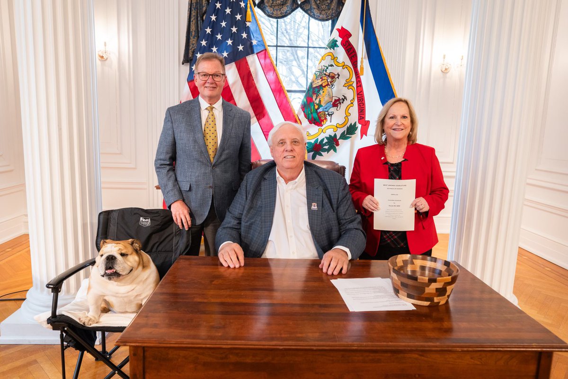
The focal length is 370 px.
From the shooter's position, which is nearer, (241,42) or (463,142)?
(463,142)

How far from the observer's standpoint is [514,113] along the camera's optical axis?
2432 millimetres

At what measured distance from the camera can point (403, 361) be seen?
1.10 metres

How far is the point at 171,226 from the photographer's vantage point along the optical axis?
222cm

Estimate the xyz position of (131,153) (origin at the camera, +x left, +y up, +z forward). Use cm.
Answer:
(215, 50, 526)

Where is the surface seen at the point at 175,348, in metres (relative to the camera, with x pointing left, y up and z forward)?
(0.32, -0.47, 1.09)

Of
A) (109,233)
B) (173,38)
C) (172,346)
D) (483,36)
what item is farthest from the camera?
(173,38)

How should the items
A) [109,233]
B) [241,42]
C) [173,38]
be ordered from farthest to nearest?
[173,38]
[241,42]
[109,233]

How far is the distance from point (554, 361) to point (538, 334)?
167cm

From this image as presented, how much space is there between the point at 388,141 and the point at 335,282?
1.05m

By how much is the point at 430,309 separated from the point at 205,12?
15.6 feet

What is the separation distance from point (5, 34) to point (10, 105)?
0.87 meters

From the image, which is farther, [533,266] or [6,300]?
[533,266]

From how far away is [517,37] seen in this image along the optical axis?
2371 millimetres

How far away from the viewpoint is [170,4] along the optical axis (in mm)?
4949

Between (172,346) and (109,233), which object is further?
(109,233)

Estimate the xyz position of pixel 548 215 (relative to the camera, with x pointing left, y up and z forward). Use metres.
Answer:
(-3.22, -0.32, 4.54)

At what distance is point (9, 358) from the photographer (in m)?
2.32

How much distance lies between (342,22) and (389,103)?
2240 mm

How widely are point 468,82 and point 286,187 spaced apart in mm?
1586

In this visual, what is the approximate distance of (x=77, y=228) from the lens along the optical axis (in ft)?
8.06

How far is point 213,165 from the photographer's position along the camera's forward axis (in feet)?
7.68

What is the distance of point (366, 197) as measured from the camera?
6.89 ft
